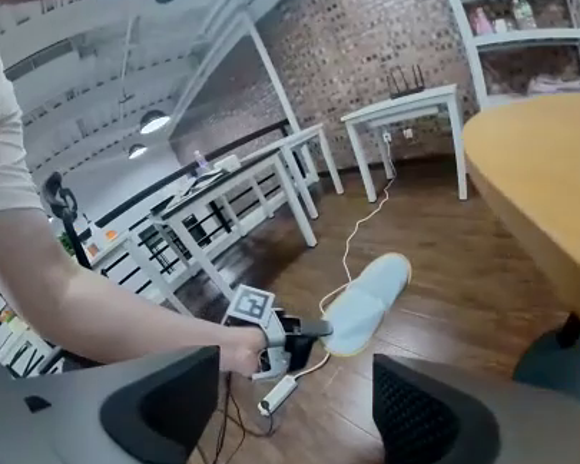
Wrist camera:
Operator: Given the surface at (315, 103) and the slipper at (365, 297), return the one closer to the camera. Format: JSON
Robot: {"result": "slipper at (365, 297)"}
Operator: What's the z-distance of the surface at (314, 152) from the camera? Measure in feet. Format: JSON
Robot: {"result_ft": 10.1}
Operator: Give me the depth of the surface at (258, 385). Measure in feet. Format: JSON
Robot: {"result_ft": 2.8}
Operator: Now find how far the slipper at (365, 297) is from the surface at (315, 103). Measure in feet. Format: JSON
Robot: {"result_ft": 9.2}
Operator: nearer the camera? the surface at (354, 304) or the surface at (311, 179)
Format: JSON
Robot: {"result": "surface at (354, 304)"}
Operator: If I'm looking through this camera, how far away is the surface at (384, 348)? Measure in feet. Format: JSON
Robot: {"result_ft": 2.5}
